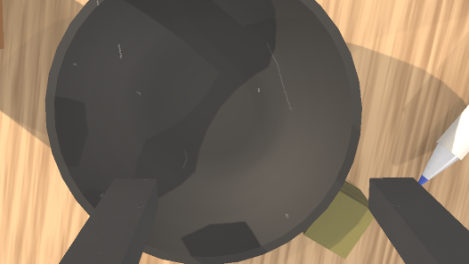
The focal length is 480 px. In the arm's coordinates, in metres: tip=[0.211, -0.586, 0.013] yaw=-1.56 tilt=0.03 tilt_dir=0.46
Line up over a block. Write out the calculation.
Block: at (342, 221)
Spot straight below the gripper: (258, 168)
Gap right in the image ≈ 0.028 m
Gap up in the image ≈ -0.013 m
Image right, in the arm's axes = (cos(yaw), sin(yaw)) = (cos(-1.56), sin(-1.56)) = (0.011, -1.000)
Image up, in the arm's axes = (-sin(yaw), cos(yaw)) = (1.000, 0.011)
Move = gap right × image right + gap up × image up = 0.028 × (0.011, -1.000) + (-0.013) × (1.000, 0.011) = (-0.013, -0.028) m
Goal = tip + move = (0.211, -0.586) + (-0.013, -0.028) = (0.198, -0.614) m
Distance to move = √((-0.013)² + (-0.028)²) = 0.031 m
Lined up before moving (within 0.02 m)? 0.031 ≥ 0.02, so no
